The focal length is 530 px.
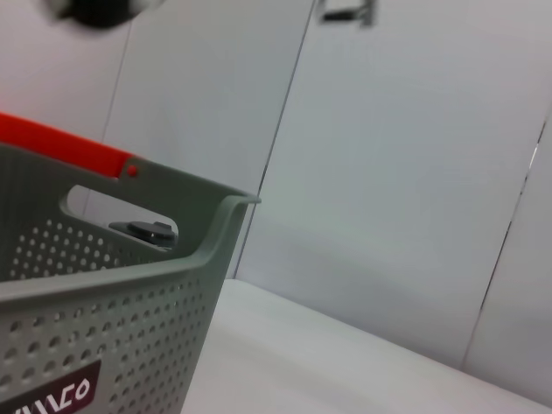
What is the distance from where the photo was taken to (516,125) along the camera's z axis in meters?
0.783

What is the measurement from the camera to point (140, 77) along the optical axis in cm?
57.6

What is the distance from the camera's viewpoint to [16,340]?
189 millimetres

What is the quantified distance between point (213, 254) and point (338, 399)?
1.034ft

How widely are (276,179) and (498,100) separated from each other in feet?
1.171

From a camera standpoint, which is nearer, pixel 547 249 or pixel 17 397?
pixel 17 397

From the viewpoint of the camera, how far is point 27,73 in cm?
45.2

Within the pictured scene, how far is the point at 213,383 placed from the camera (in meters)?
0.495

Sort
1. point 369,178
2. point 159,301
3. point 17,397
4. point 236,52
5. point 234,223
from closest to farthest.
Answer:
1. point 17,397
2. point 159,301
3. point 234,223
4. point 236,52
5. point 369,178

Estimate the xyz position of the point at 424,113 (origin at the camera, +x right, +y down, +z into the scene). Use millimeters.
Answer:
(226, -142, 818)

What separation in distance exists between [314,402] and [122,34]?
0.409 m

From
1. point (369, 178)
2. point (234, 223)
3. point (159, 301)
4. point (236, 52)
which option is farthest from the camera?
point (369, 178)

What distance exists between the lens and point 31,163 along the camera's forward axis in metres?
0.439

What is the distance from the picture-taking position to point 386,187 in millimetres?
839

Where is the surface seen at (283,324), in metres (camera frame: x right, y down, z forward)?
(0.011, 0.162, 0.736)

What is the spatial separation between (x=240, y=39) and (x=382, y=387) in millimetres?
480

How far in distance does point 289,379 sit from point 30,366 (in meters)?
0.391

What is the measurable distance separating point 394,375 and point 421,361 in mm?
111

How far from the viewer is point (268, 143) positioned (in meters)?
0.891

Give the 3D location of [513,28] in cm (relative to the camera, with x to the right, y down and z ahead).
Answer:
(34.0, -25.6, 77.7)

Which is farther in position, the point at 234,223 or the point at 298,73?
the point at 298,73

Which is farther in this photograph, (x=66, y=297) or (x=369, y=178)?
(x=369, y=178)

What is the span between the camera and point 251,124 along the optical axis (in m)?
0.829
